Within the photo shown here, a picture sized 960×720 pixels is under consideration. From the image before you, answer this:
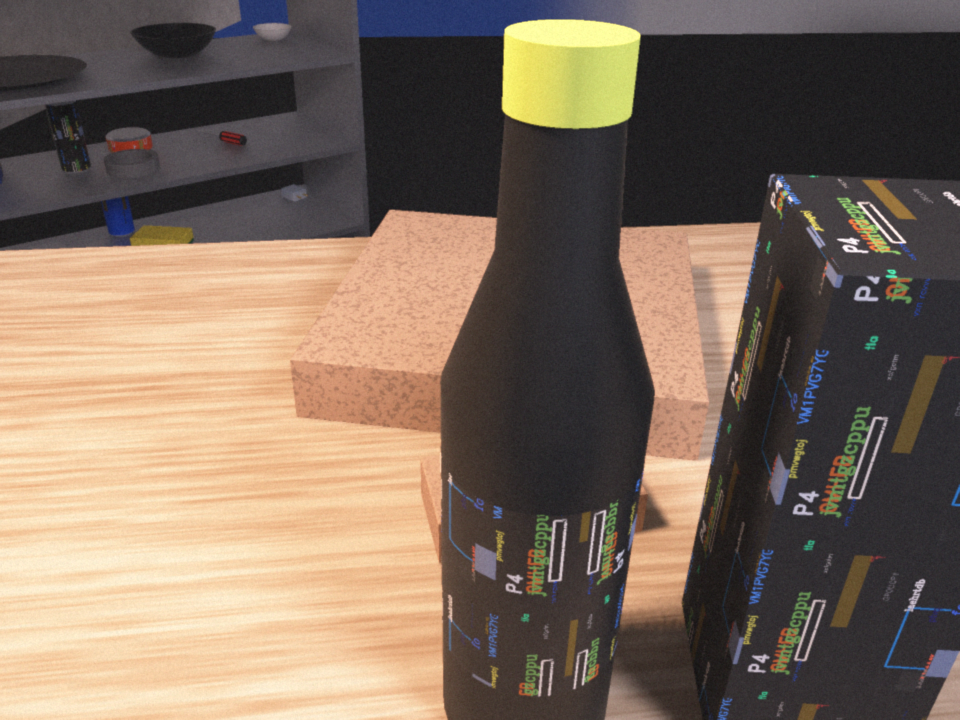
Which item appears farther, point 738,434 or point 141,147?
point 141,147

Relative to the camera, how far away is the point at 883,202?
23.0 centimetres

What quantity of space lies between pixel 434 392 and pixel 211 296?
0.720ft

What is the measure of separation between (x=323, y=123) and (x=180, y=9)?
2.852m

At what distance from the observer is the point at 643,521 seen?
0.378m

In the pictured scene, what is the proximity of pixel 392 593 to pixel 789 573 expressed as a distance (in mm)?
168

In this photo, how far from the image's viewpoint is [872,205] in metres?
0.228

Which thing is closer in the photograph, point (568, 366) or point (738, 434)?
point (568, 366)

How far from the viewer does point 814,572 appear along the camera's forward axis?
0.242m

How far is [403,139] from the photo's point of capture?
3016 mm

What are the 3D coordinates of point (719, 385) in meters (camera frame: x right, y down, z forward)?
(0.139, 0.015, 0.487)

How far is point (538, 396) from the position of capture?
20.8 centimetres

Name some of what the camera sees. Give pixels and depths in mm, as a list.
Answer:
- bottle (546, 397): 208 mm

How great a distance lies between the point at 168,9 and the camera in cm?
407.9

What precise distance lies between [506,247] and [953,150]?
336.8 centimetres

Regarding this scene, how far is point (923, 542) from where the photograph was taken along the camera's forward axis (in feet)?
0.765

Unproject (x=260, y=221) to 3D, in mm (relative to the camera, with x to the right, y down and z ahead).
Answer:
(-489, -308, 1867)

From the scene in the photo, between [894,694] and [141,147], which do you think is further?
[141,147]
